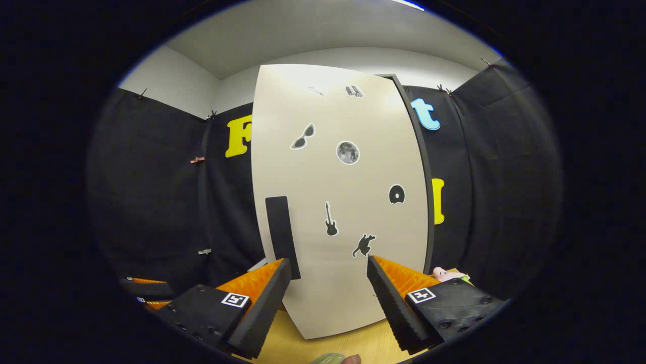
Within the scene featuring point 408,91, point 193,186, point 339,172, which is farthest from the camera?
point 408,91

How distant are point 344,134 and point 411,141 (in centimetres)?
16.5

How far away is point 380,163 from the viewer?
0.975ft

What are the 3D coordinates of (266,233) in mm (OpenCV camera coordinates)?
(-93, 87, 238)

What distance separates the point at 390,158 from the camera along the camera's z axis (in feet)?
0.99

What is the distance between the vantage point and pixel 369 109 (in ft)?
0.99

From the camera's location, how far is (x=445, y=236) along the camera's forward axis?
32.50 inches

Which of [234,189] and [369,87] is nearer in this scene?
[369,87]

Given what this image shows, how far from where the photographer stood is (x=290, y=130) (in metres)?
0.26

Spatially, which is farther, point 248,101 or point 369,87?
point 248,101

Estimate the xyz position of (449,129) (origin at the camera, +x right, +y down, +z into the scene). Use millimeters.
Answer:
(892, -451, 823)

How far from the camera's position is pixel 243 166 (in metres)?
0.75

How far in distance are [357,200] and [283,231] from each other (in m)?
0.14

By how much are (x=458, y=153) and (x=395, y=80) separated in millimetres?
882

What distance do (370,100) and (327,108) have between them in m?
0.11

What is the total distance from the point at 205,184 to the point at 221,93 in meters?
0.73

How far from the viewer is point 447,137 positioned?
82.7 cm

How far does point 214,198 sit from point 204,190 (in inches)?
3.17

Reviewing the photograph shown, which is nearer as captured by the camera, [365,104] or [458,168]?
[365,104]

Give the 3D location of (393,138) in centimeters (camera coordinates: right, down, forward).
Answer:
(14.8, -11.5, 30.9)

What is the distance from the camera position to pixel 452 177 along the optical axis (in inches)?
32.53

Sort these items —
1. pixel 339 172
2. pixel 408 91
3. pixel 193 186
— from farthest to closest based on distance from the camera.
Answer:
1. pixel 408 91
2. pixel 193 186
3. pixel 339 172

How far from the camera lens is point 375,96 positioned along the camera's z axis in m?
0.31
